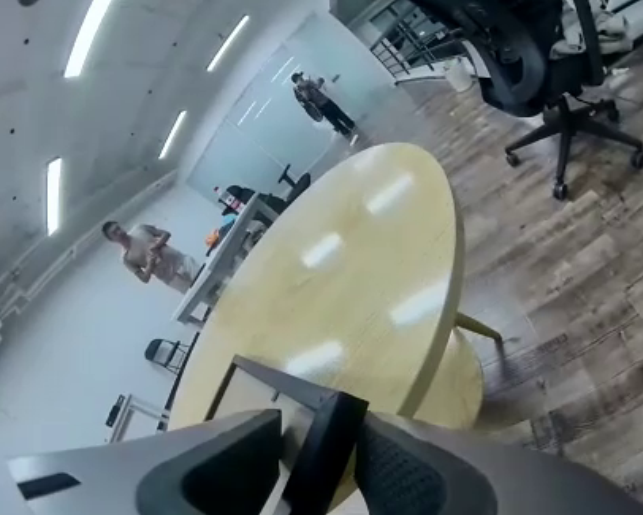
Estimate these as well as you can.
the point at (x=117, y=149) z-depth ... 399.5 centimeters
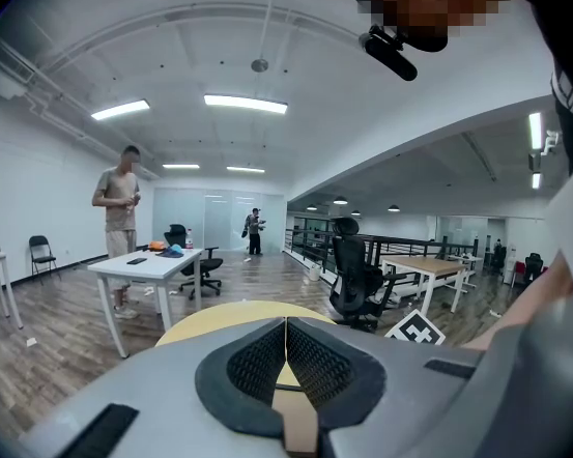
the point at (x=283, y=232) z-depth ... 627.5 centimeters
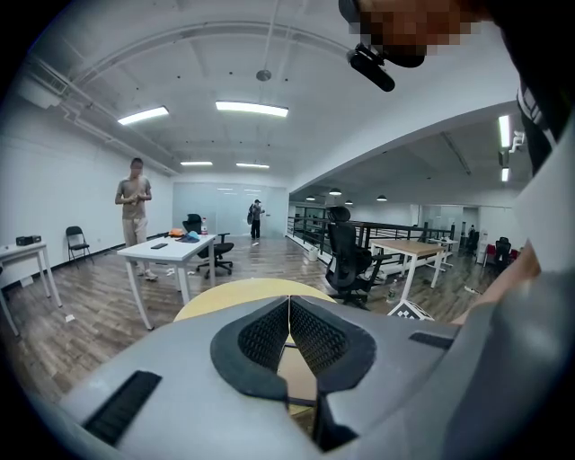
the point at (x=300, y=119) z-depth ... 305.7 centimeters
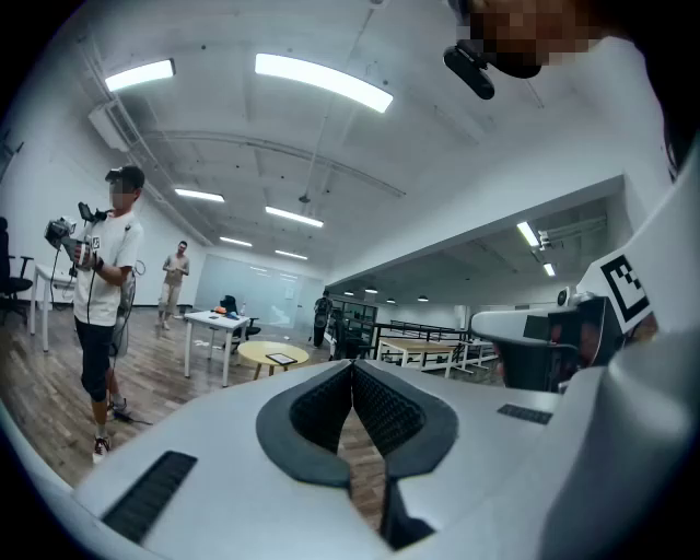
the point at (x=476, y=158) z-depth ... 146.9 centimeters
